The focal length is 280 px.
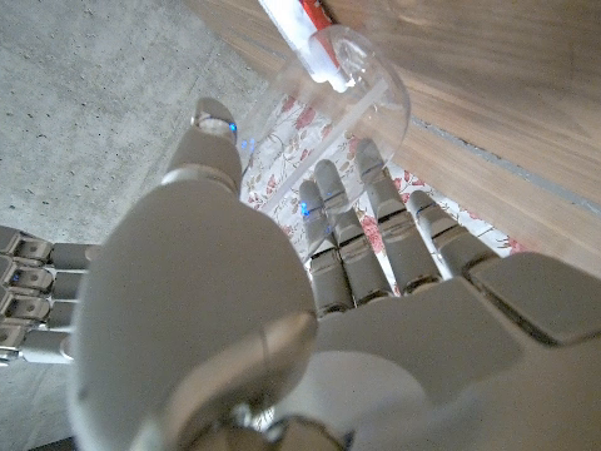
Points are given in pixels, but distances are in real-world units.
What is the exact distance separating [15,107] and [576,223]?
0.928m

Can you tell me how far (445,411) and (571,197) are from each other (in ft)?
0.706

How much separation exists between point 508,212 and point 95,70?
82.8 cm

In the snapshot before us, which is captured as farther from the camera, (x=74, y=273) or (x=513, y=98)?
(x=74, y=273)

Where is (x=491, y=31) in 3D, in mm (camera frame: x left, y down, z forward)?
(-82, -76, 114)

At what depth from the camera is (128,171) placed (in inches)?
31.49

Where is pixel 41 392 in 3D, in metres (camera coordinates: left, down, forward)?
(0.875, 0.527, 1.027)

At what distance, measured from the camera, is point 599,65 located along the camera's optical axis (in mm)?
91

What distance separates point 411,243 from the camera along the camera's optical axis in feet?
0.365

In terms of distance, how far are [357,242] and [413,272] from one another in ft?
0.103

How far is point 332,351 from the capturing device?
0.061 metres

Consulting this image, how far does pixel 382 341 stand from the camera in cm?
5.9

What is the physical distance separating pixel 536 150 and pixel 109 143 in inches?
33.87

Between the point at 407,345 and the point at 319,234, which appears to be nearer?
the point at 407,345

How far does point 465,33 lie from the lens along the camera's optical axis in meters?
0.126

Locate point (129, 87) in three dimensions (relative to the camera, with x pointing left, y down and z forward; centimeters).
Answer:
(39.8, -29.9, 70.6)

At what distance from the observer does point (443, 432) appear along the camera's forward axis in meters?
0.045

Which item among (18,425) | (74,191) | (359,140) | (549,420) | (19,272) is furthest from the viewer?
(18,425)

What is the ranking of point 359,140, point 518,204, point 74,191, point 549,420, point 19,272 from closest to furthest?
point 549,420, point 359,140, point 19,272, point 518,204, point 74,191

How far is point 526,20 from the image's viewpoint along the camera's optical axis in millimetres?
98

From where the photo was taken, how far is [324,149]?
0.116 m

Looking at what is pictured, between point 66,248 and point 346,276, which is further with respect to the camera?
point 66,248

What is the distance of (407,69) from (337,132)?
0.389ft
